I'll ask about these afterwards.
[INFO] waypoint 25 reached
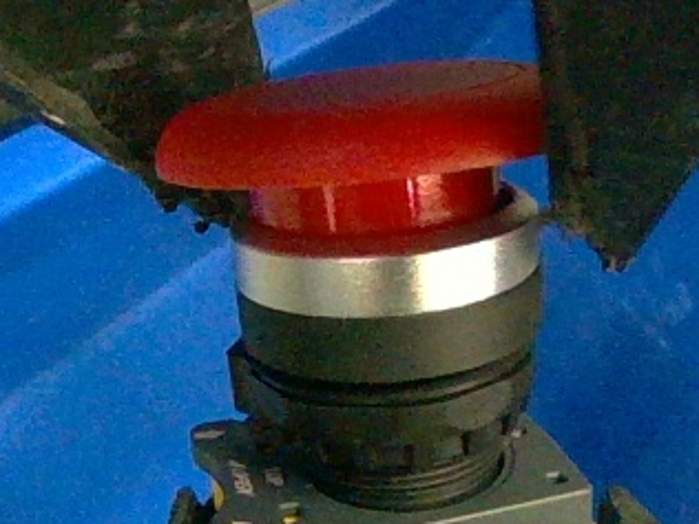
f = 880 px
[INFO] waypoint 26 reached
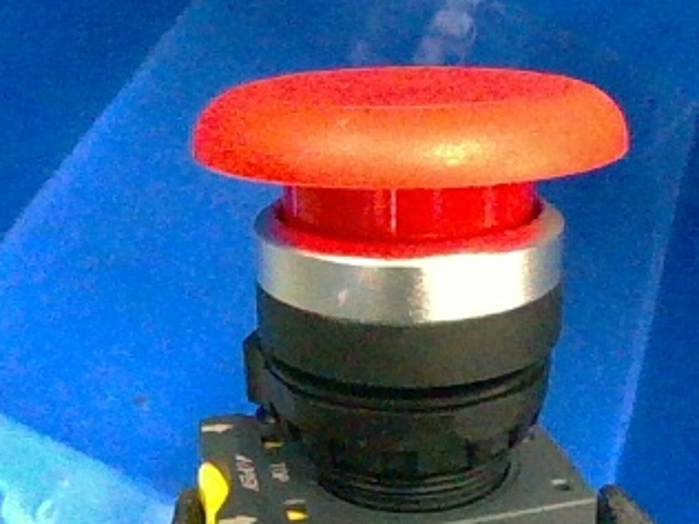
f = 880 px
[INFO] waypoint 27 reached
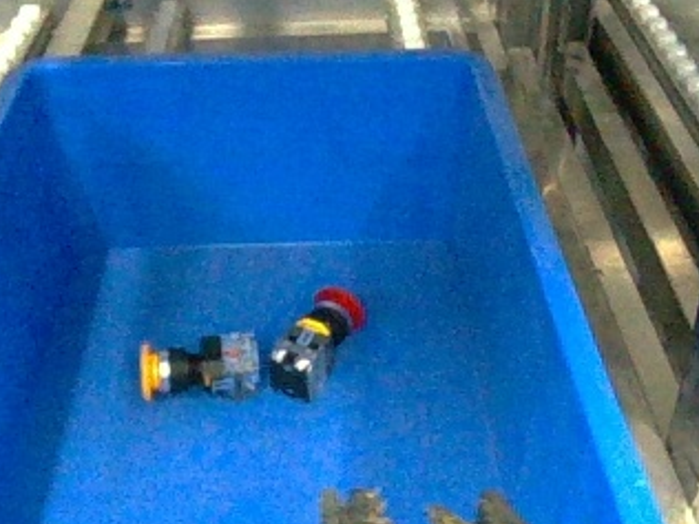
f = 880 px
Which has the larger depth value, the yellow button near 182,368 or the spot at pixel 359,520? the yellow button near 182,368
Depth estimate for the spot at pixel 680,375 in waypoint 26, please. 41.7 centimetres.
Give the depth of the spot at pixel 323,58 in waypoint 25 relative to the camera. 30.3 centimetres.
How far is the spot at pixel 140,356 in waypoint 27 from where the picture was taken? 58.0 centimetres from the camera.
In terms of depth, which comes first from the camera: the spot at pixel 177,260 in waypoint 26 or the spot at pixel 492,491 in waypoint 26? The spot at pixel 492,491 in waypoint 26 is closer.
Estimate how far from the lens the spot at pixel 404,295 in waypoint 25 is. It's roughly 7.3 centimetres from the lens.
